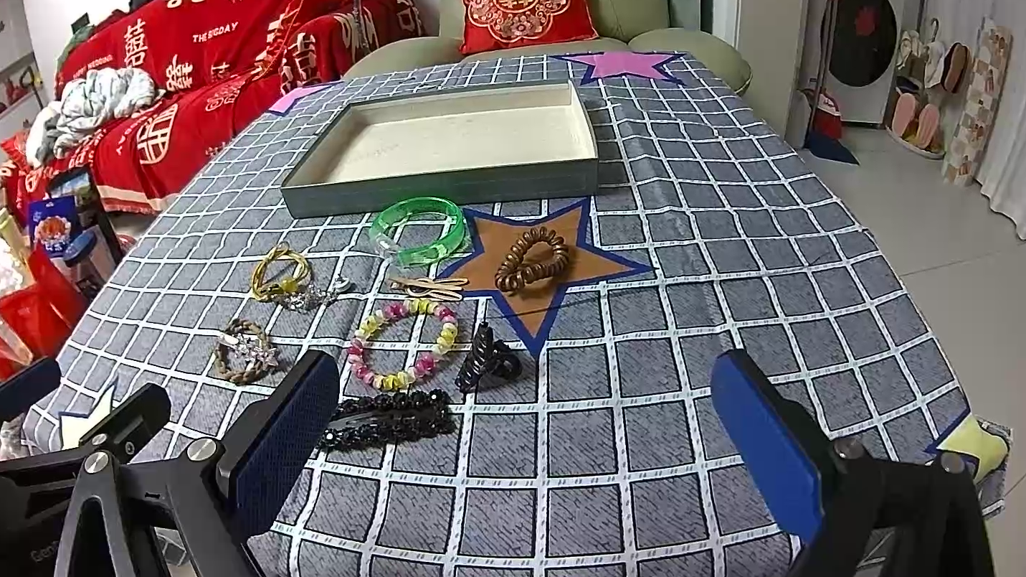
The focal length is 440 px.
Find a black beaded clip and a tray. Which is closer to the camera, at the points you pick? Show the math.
Black beaded clip: at (489, 355), depth ≈ 22.8 cm
Tray: at (497, 141), depth ≈ 46.2 cm
Comparison: 22.8 < 46.2
Answer: black beaded clip
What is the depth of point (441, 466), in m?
0.194
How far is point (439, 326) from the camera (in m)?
0.271
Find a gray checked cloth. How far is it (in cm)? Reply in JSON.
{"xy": [592, 491], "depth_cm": 17.9}
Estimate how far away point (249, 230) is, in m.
0.373
